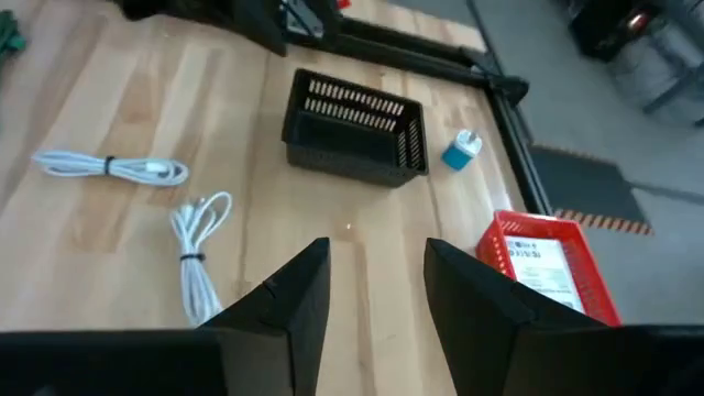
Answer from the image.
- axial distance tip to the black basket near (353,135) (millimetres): 340
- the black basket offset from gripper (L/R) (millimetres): 8 to the left
